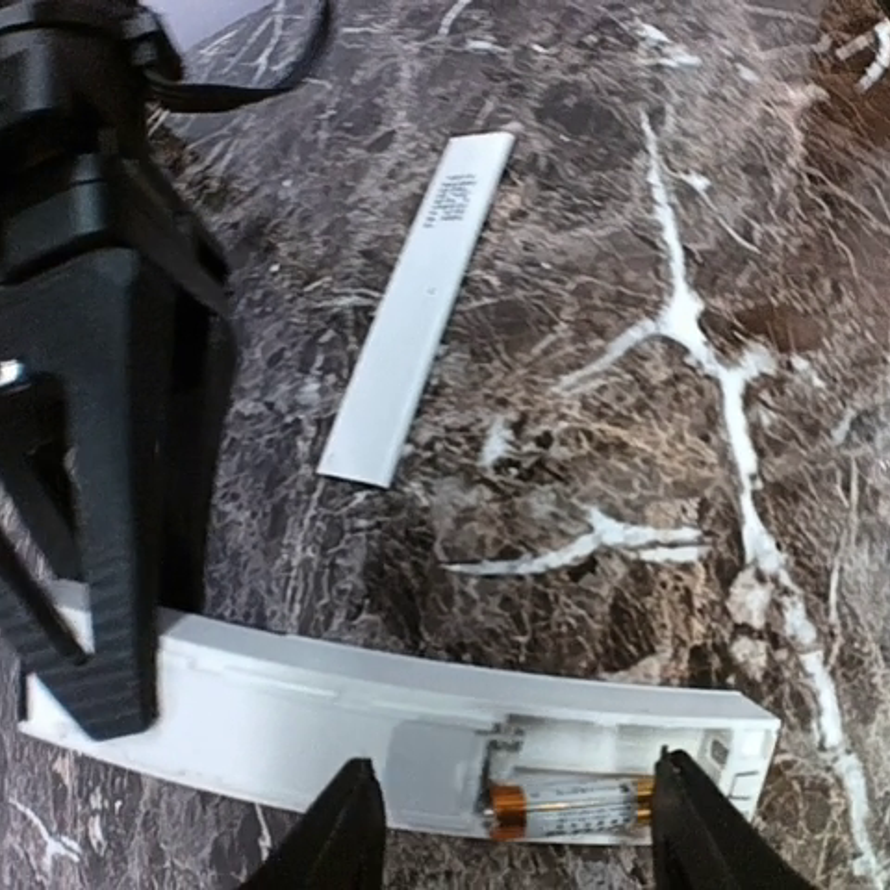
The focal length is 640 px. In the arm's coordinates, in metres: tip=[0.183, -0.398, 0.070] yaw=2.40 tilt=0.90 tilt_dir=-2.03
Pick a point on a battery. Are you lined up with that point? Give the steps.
Battery: at (566, 807)
Going straight down, the gripper lands at: (545, 777)
Error right in the image ≈ 0.004 m
Error up in the image ≈ -0.006 m
Image right, in the arm's axes = (cos(yaw), sin(yaw)) = (cos(2.40), sin(2.40)) = (-0.737, 0.675)
Image up, in the arm's axes = (-sin(yaw), cos(yaw)) = (-0.675, -0.737)
Move = error right * image right + error up * image up = 0.004 * (-0.737, 0.675) + (-0.006) * (-0.675, -0.737) = (0.001, 0.007) m
New position = tip + move = (0.183, -0.398) + (0.001, 0.007) = (0.184, -0.391) m
Length of the move = sqrt(0.001^2 + 0.007^2) = 0.007 m
Lined up (within 0.02 m)? 0.007 < 0.02, so yes
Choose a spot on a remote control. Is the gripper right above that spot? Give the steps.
Remote control: at (297, 696)
Going straight down, the gripper lands at: (545, 777)
Error right in the image ≈ -0.036 m
Error up in the image ≈ 0.014 m
Image right, in the arm's axes = (cos(yaw), sin(yaw)) = (cos(2.40), sin(2.40)) = (-0.737, 0.675)
Image up, in the arm's axes = (-sin(yaw), cos(yaw)) = (-0.675, -0.737)
Move = error right * image right + error up * image up = -0.036 * (-0.737, 0.675) + 0.014 * (-0.675, -0.737) = (0.017, -0.035) m
New position = tip + move = (0.183, -0.398) + (0.017, -0.035) = (0.200, -0.433) m
Length of the move = sqrt(0.017^2 + (-0.035)^2) = 0.039 m
Lined up (within 0.02 m)? 0.039 >= 0.02, so no
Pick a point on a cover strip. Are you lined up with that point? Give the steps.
Cover strip: at (418, 306)
Going straight down, the gripper lands at: (545, 777)
Error right in the image ≈ -0.053 m
Error up in the image ≈ 0.147 m
Image right, in the arm's axes = (cos(yaw), sin(yaw)) = (cos(2.40), sin(2.40)) = (-0.737, 0.675)
Image up, in the arm's axes = (-sin(yaw), cos(yaw)) = (-0.675, -0.737)
Move = error right * image right + error up * image up = -0.053 * (-0.737, 0.675) + 0.147 * (-0.675, -0.737) = (-0.060, -0.144) m
New position = tip + move = (0.183, -0.398) + (-0.060, -0.144) = (0.123, -0.542) m
Length of the move = sqrt((-0.060)^2 + (-0.144)^2) = 0.156 m
Lined up (within 0.02 m)? 0.156 >= 0.02, so no
